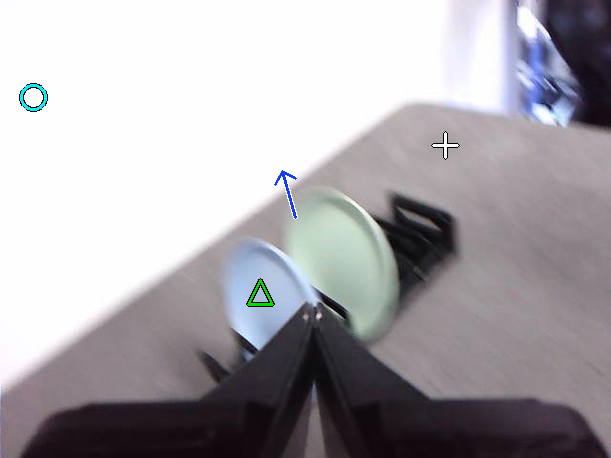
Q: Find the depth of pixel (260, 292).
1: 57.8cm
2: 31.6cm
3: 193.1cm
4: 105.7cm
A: 1
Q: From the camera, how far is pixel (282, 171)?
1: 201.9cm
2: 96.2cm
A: 2
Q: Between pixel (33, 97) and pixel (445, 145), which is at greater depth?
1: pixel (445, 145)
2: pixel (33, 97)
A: 1
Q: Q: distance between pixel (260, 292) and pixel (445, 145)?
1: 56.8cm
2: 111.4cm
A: 1
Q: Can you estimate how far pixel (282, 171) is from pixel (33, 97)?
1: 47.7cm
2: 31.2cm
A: 1
